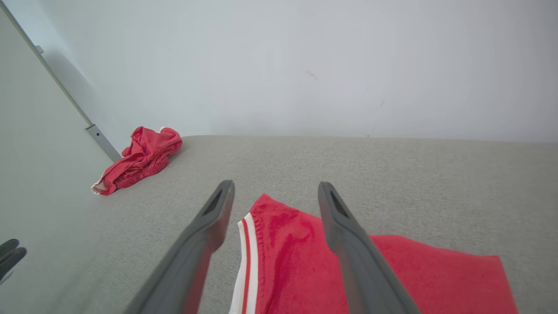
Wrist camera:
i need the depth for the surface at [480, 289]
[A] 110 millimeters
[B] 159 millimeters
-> B
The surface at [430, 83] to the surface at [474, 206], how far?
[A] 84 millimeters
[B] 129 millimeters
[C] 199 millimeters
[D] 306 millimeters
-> D
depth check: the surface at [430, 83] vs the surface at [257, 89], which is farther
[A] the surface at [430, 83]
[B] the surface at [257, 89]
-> B
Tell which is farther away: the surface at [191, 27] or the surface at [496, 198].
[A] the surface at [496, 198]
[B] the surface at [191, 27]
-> B
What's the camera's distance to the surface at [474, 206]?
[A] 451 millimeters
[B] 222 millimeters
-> B
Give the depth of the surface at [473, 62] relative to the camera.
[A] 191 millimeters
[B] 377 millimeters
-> B
